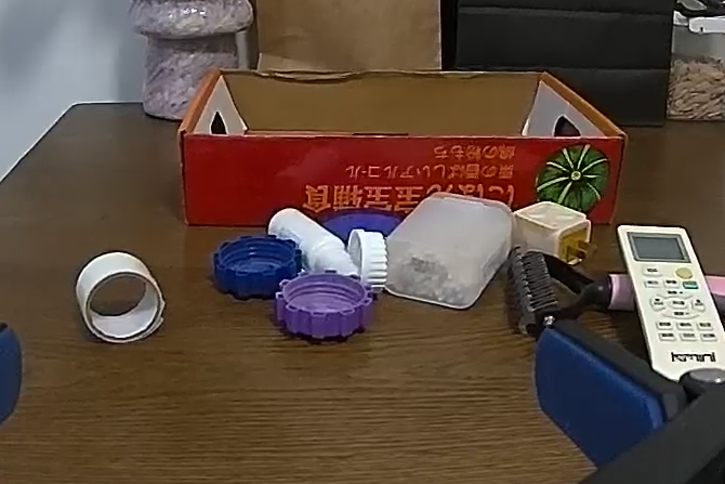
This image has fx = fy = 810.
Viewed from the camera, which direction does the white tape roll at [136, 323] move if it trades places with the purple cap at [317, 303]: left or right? right
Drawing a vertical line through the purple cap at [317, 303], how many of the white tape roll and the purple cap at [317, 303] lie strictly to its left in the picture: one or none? one
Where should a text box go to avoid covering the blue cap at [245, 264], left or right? right
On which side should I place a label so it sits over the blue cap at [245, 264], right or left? left
